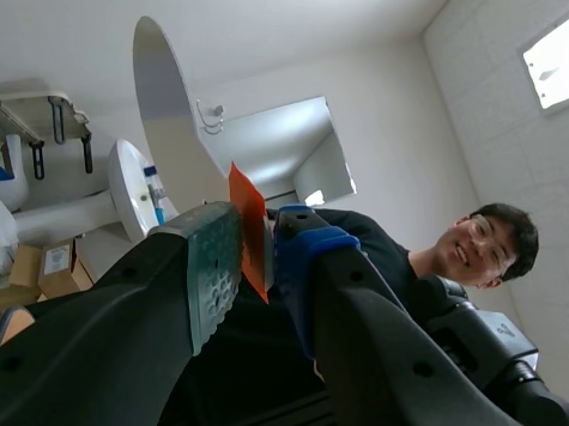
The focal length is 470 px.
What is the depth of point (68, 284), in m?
2.06
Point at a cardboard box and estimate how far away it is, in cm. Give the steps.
Pixel: (62, 275)
Opposite edges: (38, 274), (83, 263)
Size in the image = sqrt((83 - 38)^2 + (274 - 263)^2) = 46 px
Physical size: about 19.5 cm
Distance = focal length * physical size / size in the image = 470 * 19.5 / 46 = 199.2 cm
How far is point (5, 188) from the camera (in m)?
2.14
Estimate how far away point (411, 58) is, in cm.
268.5
